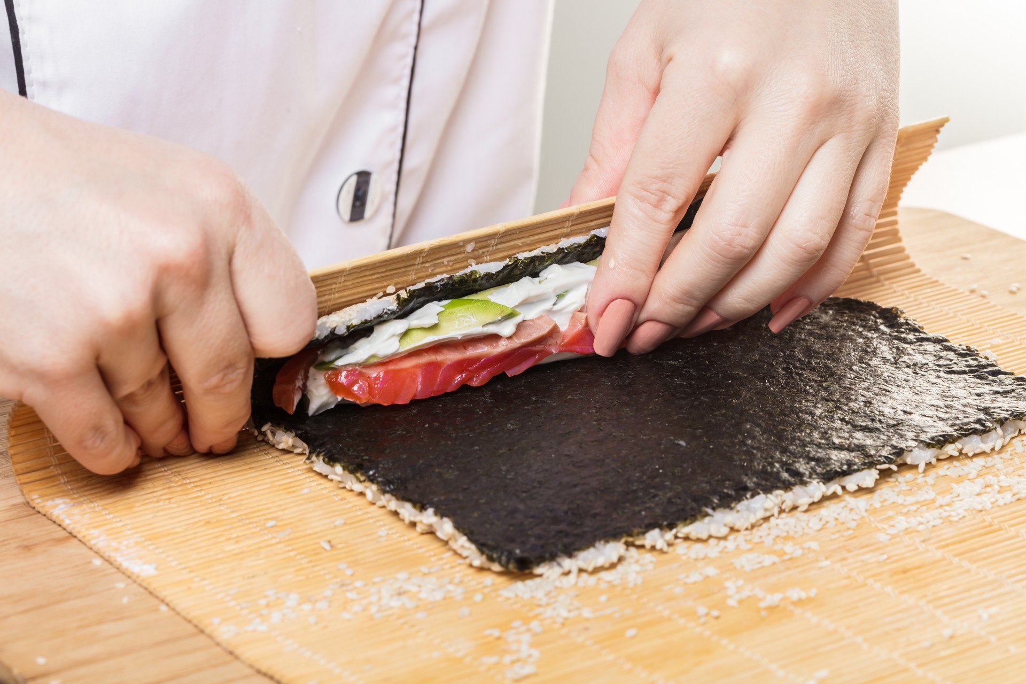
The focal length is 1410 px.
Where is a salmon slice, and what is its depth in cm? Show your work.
Pixel: (436, 366)
Opposite edges: (276, 394), (593, 335)
Apparent size = √((593 − 276)² + (394 − 335)²) = 322 px
Real size ≈ 10.8 cm
Distance from the camera = focal length × real size / apparent size = 1410 × 10.8 / 322 = 47.3 cm
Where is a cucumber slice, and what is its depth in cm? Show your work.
Pixel: (459, 320)
Opposite edges: (399, 339), (515, 309)
Apparent size = √((515 − 399)² + (339 − 309)²) = 120 px
Real size ≈ 4.0 cm
Distance from the camera = focal length × real size / apparent size = 1410 × 4.0 / 120 = 47.0 cm
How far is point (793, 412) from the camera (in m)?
0.461
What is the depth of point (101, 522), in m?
0.420
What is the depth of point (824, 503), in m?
0.427
